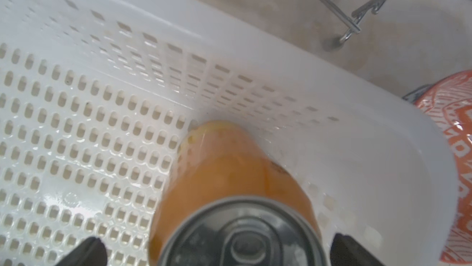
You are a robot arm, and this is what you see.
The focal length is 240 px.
Query: Horizontal and vertical move so the jaws point at the inner orange can near [234, 172]? Use centimetres. Positive means right and down.
Result: [0.5, -2.4]
Query: How far is the inner orange can near [234, 172] beyond where the jaws currently end, along the gripper axis? Use centimetres.
Result: 0.7
